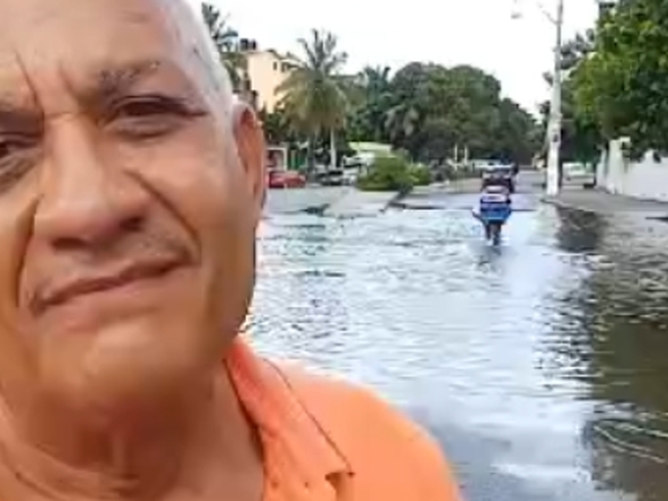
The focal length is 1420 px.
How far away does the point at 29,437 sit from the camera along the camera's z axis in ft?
4.04

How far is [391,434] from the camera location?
4.88 feet

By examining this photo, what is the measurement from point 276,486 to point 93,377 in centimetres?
26

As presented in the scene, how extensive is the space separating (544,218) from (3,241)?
36930 mm

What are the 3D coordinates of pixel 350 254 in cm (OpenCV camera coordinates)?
(24, 7, 2334)

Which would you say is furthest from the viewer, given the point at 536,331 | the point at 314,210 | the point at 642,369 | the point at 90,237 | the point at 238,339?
the point at 314,210

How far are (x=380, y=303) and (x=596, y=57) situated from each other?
2316 cm

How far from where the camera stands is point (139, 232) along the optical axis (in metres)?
1.13

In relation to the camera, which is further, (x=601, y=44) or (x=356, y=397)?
(x=601, y=44)

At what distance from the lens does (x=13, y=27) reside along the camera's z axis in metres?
1.17

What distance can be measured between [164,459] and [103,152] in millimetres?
296

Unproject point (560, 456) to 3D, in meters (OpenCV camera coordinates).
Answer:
(1.20, 1.11, 7.84)

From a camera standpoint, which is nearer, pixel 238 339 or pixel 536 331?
pixel 238 339

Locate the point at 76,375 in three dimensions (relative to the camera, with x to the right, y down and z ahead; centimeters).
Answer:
(-21, 10, 113)

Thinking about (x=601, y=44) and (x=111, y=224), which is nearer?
(x=111, y=224)

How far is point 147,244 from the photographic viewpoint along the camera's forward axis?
1127mm

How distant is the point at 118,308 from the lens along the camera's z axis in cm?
112

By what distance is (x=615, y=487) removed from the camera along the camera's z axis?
7.16 metres

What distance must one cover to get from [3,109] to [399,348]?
10686 millimetres

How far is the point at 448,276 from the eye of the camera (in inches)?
754

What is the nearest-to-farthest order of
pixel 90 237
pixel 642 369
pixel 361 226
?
pixel 90 237 → pixel 642 369 → pixel 361 226

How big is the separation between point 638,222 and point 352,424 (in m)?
35.2

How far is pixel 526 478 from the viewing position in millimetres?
7304
